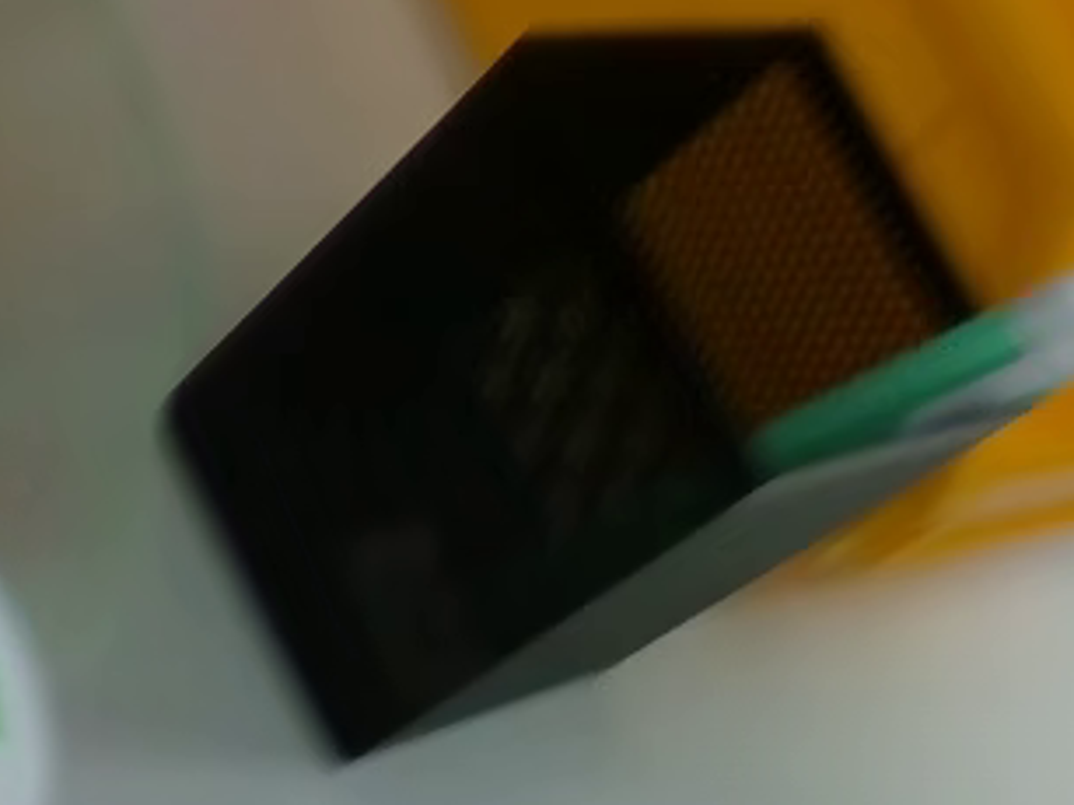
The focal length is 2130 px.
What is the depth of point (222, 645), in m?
0.350
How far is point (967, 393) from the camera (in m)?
0.317
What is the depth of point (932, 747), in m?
0.445
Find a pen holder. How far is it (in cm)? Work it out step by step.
Location: (477, 474)
Edge pixels: (233, 545), (891, 166)
Size in the image = sqrt((891 - 233)^2 + (545 - 166)^2) = 759 px
Real size: about 12.4 cm
Depth = focal length * real size / size in the image = 2130 * 12.4 / 759 = 34.8 cm
